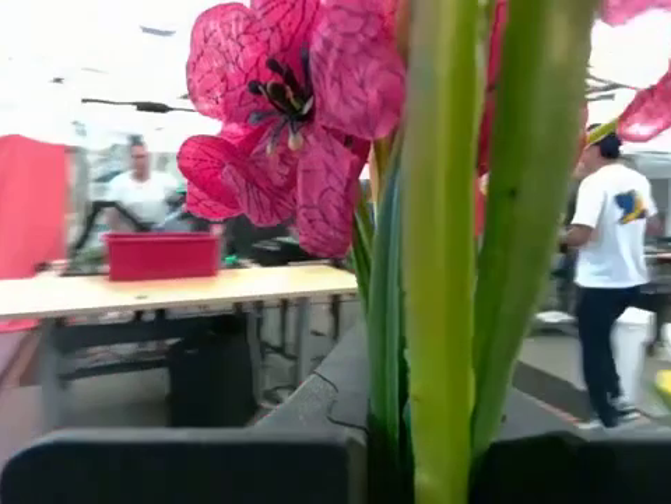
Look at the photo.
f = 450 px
Work out how far the spot at pixel (118, 398) is from the camera's viewpoint. Report lengths in feet.
9.4 ft.
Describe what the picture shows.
Pink artificial-looking flowers with green stems stand close to the camera between dark gripper fingers, with a long table, a red bin and two people in white shirts blurred in the background.
how much further is the spot at pixel (590, 307) than the red blooms @ (281, 119) from the cam
Report lengths in feet.
7.9 ft.
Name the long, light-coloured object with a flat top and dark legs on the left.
It is a table.
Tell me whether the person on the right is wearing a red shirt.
No, the shirt is white.
